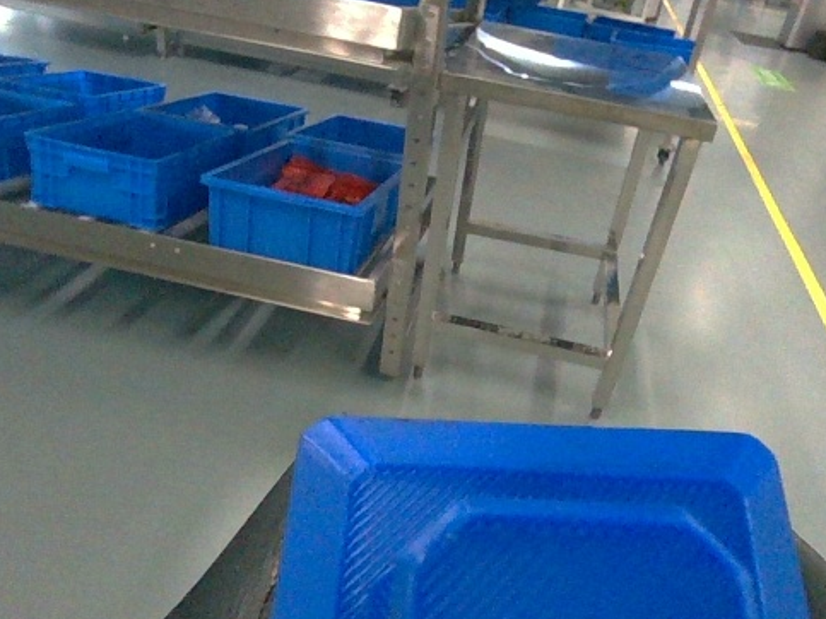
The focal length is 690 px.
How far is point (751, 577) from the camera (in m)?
0.06
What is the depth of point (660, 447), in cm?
6.9
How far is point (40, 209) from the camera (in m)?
1.53
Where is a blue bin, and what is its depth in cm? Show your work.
Position in the image: (467, 561)
Edge pixels: (283, 559), (797, 559)
Apparent span = 797 − 283 = 514 px
Actual span ≈ 5.0 cm
Distance = focal length × actual span ÷ apparent span = 690 × 5.0 ÷ 514 = 6.7 cm
